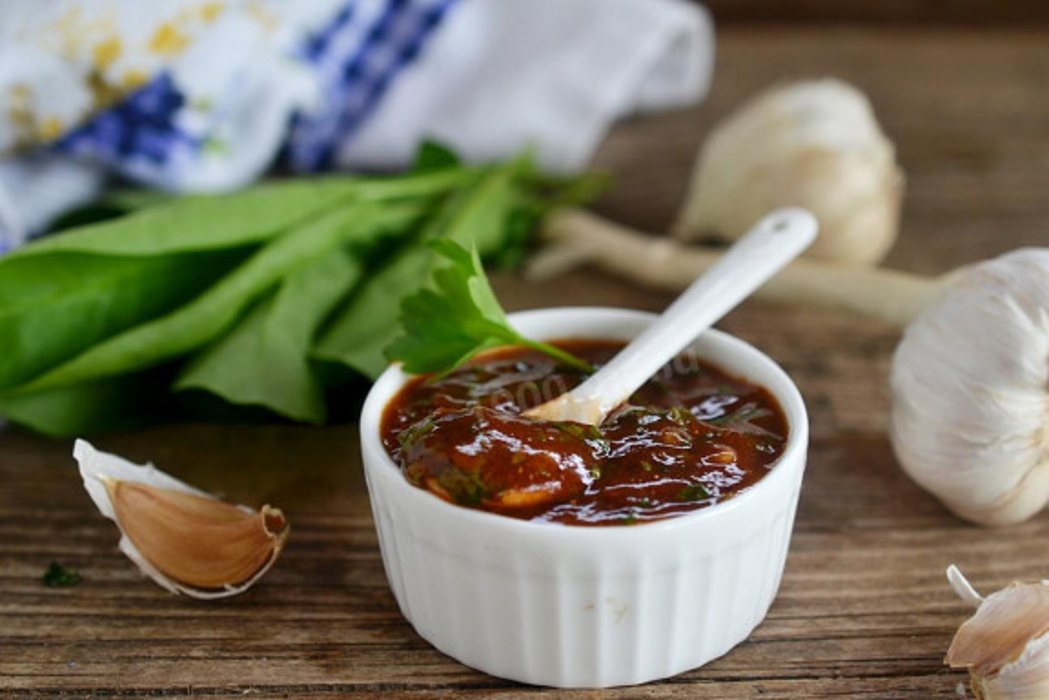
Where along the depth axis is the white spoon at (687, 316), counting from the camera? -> approx. 34 cm
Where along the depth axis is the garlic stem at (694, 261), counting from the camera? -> approx. 44 cm
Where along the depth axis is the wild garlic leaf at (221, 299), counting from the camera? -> approx. 37 cm
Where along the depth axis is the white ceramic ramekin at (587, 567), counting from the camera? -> approx. 30 cm
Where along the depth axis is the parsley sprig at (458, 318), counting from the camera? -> approx. 33 cm
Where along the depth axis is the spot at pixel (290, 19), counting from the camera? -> approx. 45 cm
